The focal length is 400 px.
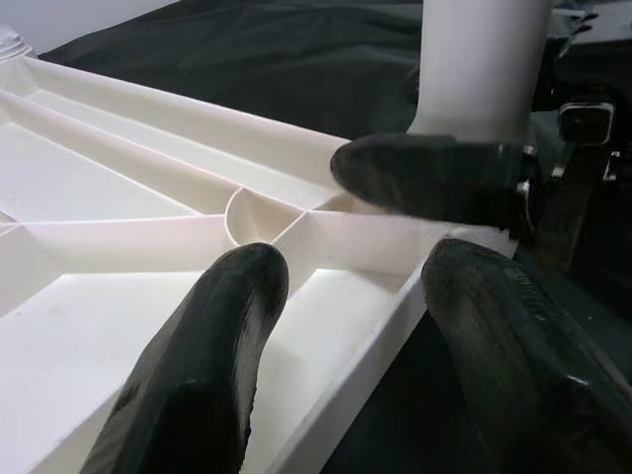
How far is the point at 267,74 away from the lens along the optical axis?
0.351 meters

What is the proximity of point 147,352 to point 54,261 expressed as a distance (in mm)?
152

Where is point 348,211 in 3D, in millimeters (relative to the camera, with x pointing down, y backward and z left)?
(-11, -171, -11)

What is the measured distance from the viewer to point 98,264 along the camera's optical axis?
0.183 m

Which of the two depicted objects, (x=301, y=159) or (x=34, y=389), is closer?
(x=34, y=389)

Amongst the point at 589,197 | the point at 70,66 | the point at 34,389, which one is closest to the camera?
the point at 589,197

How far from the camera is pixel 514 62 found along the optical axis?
11.6cm

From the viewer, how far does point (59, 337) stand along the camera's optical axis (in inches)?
6.44

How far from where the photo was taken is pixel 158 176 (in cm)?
22.4

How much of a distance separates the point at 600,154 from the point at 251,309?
10.1cm

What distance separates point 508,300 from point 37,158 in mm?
321

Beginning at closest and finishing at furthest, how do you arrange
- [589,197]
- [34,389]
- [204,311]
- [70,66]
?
[204,311]
[589,197]
[34,389]
[70,66]

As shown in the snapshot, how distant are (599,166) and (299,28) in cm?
41.0

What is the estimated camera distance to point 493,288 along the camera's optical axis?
71mm

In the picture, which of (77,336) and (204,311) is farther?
(77,336)

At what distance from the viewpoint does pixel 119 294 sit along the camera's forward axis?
17.6cm

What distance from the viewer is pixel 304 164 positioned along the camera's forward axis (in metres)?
0.218

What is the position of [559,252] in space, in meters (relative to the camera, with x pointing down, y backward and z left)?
(0.004, -0.116, -0.069)

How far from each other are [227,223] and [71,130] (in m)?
0.189

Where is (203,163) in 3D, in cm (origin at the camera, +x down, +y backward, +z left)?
(-4.7, -25.5, 7.4)

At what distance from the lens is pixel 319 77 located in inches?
13.19

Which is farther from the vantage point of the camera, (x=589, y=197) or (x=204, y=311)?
(x=589, y=197)

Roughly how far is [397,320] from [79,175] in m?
0.227
